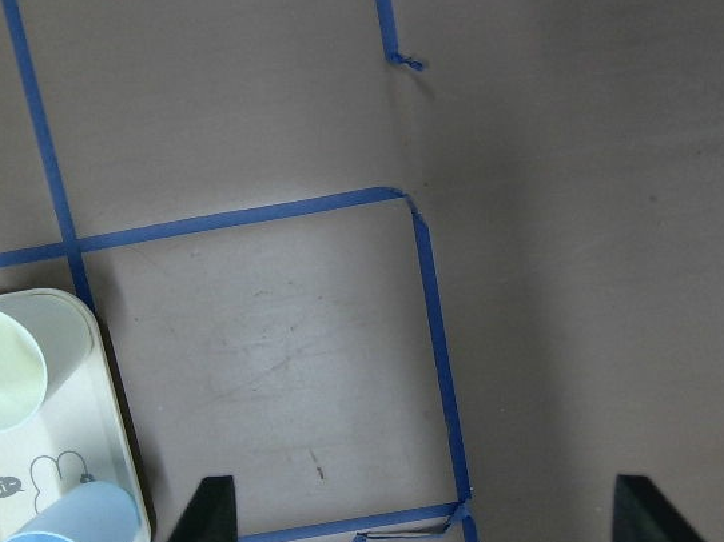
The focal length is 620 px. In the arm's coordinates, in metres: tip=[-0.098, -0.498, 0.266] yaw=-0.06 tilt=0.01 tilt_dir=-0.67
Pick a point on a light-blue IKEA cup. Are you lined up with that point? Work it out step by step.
Light-blue IKEA cup: pixel (87, 530)
Spot straight below the gripper: (398, 299)
Error right in the image ≈ -0.201 m
Error up in the image ≈ -0.132 m
Image right, in the arm's axes = (cos(yaw), sin(yaw)) = (cos(-0.06), sin(-0.06)) = (0.998, -0.060)
Image up, in the arm's axes = (-sin(yaw), cos(yaw)) = (0.060, 0.998)
Move = error right * image right + error up * image up = -0.201 * (0.998, -0.060) + (-0.132) * (0.060, 0.998) = (-0.209, -0.120) m
New position = tip + move = (-0.098, -0.498) + (-0.209, -0.120) = (-0.307, -0.618) m
Distance to move = sqrt((-0.209)^2 + (-0.120)^2) = 0.241 m
Lined up (within 0.02 m)? 0.241 >= 0.02, so no
